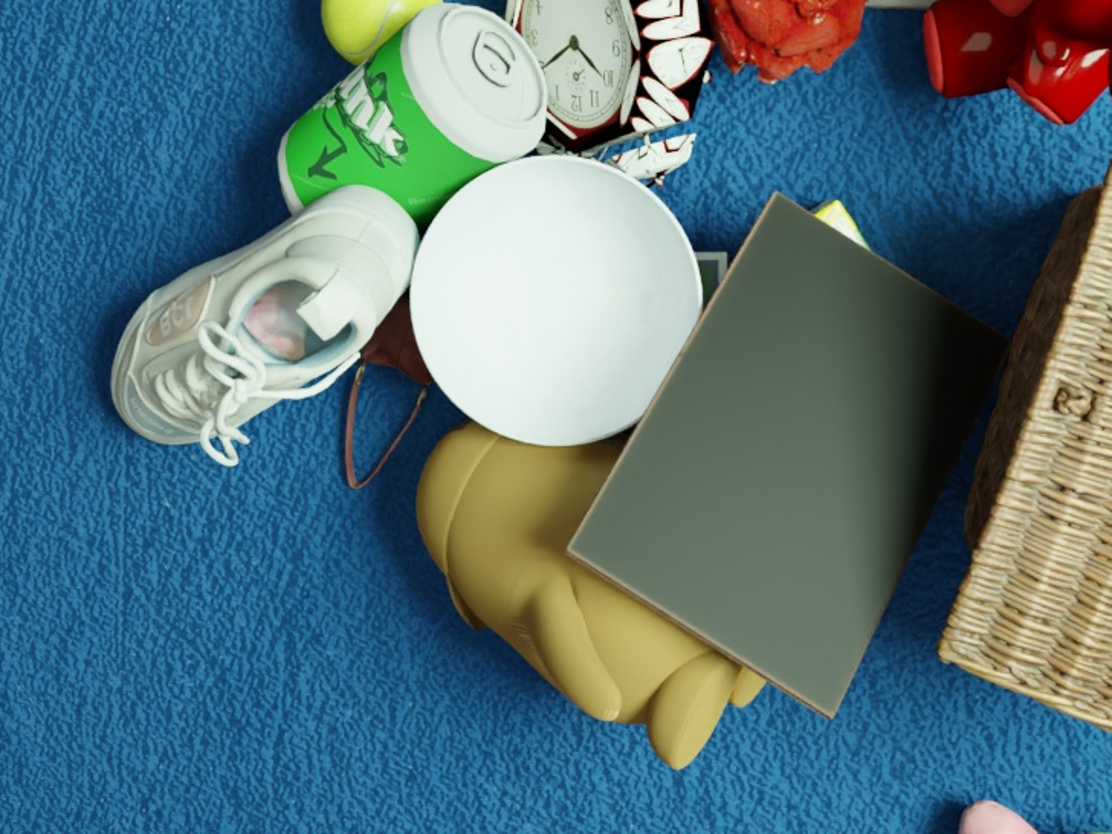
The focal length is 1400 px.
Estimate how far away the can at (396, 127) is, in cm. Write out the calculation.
Endpoints: (293, 213), (510, 26)
Real size ≈ 14.9 cm
Size in the image = √((510 - 293)² + (213 - 26)²) = 286 px
Distance from the camera = focal length × real size / size in the image = 1400 × 14.9 / 286 = 72.9 cm
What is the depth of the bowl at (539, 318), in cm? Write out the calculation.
Endpoints: (409, 300), (704, 300)
Real size ≈ 15.2 cm
Size in the image = 704 - 409 = 295 px
Distance from the camera = focal length × real size / size in the image = 1400 × 15.2 / 295 = 72.1 cm
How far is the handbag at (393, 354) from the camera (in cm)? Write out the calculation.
Endpoints: (410, 314), (345, 479)
Real size ≈ 10.1 cm
Size in the image = √((410 - 345)² + (479 - 314)²) = 177 px
Distance from the camera = focal length × real size / size in the image = 1400 × 10.1 / 177 = 79.9 cm
